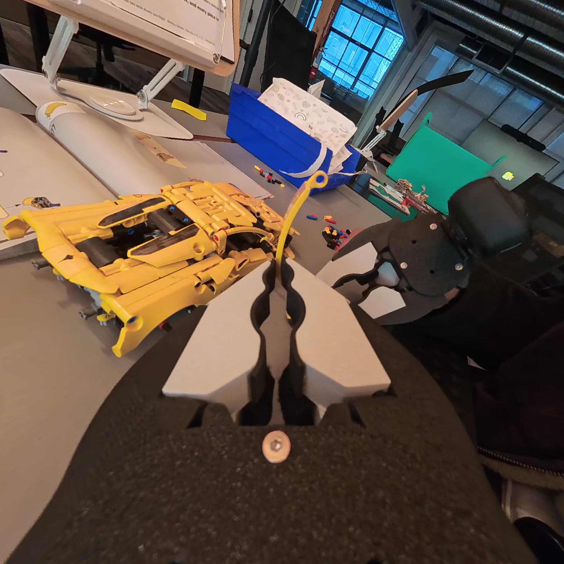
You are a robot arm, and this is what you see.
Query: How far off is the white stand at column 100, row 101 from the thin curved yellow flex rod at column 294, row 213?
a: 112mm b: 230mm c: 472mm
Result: c
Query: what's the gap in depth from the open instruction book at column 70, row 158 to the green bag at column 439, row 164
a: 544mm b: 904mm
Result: b
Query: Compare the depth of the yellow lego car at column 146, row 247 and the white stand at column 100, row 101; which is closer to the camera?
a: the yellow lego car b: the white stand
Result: a
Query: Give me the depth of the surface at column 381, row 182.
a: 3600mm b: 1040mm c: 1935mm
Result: b
